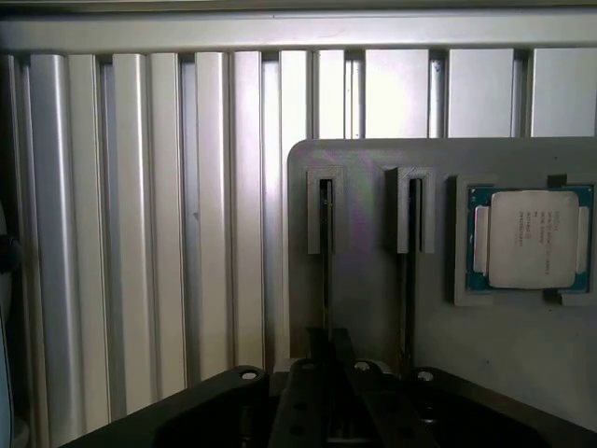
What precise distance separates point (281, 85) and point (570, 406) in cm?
20.5

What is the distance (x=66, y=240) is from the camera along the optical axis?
0.182 meters

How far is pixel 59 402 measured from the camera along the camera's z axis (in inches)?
7.34

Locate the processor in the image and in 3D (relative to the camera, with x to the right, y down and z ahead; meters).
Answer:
(529, 238), at (0.098, 0.004, 0.154)

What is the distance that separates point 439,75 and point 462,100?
0.65 inches

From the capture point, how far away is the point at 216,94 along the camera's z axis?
17.7 cm

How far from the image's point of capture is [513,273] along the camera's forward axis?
0.155 m

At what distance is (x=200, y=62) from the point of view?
176 mm

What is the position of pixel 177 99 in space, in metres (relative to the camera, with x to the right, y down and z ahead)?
(-0.058, -0.062, 0.177)

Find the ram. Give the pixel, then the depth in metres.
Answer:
(326, 243), 0.154 metres

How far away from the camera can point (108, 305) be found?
7.25 inches

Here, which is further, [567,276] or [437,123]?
[437,123]

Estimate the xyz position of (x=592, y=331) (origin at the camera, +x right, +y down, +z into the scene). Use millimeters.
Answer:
(138, 48, 169)

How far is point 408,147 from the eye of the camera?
0.166 metres

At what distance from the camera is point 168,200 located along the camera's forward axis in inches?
7.12

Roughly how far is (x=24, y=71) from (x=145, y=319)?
5.36 inches

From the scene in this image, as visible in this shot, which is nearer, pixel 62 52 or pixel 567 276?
pixel 567 276

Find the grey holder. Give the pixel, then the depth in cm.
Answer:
(373,308), 17.1 cm

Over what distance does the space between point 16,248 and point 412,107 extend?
0.641 feet
